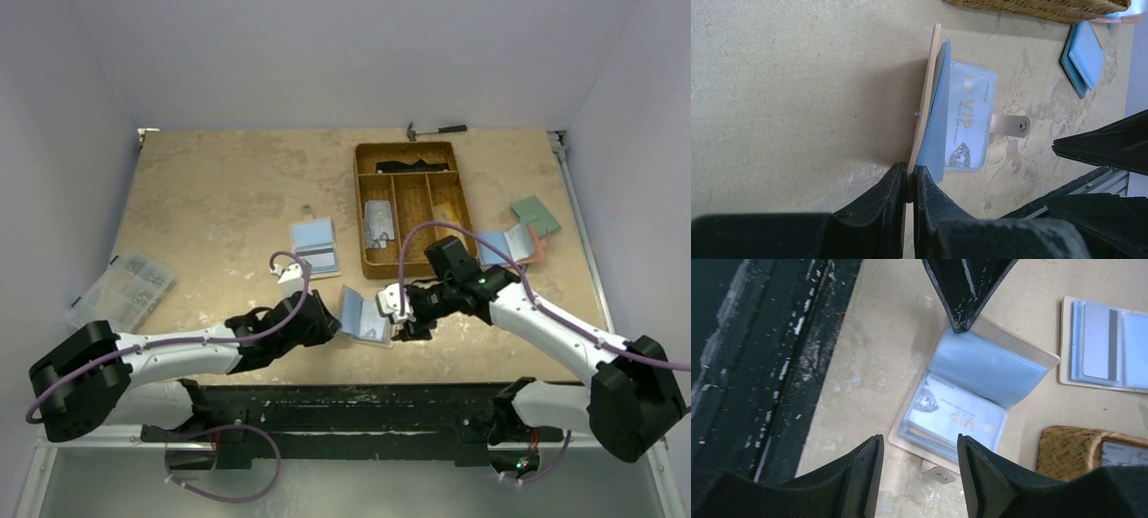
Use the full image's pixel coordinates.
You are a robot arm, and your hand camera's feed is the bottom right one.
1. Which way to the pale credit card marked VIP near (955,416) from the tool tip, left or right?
Right.
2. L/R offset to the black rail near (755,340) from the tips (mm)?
153 mm to the left.
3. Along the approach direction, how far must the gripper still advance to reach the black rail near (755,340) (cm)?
11.0 cm.
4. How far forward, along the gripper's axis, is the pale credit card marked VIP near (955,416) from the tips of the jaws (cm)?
6.4 cm.
